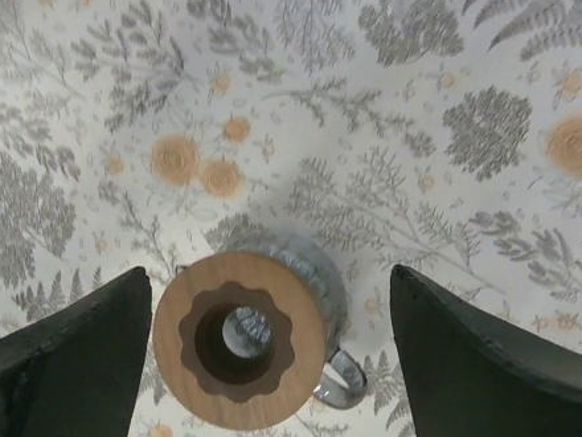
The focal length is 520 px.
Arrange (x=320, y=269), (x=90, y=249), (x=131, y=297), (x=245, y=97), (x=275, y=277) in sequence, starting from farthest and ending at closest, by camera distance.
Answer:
(x=90, y=249)
(x=245, y=97)
(x=320, y=269)
(x=275, y=277)
(x=131, y=297)

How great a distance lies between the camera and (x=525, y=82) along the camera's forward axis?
1.163 ft

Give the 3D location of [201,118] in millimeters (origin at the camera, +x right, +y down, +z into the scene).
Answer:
(-69, -77, 399)

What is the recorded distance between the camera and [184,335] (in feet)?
0.959

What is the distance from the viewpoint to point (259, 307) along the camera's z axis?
0.284 m

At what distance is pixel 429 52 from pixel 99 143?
0.264m

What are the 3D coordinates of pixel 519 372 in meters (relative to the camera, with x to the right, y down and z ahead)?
(0.032, 0.022, 0.074)

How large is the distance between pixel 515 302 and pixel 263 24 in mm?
270

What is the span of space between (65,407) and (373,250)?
307 mm

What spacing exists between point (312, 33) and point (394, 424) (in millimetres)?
292

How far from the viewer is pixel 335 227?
0.383 meters

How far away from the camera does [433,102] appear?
0.366 metres

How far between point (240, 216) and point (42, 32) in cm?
23.0

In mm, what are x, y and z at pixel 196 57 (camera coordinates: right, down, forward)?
(-73, -125, 398)

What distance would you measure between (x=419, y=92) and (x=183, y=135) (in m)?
0.180

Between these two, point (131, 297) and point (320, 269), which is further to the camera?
point (320, 269)

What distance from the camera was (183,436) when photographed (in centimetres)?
41.2

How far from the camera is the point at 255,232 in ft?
1.293

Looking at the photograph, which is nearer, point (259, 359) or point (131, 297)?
point (131, 297)

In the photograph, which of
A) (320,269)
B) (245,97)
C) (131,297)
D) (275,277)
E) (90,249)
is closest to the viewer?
(131,297)

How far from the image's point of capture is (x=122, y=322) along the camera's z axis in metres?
0.118

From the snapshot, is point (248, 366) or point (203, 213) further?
point (203, 213)

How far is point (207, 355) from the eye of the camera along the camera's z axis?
29.7 cm
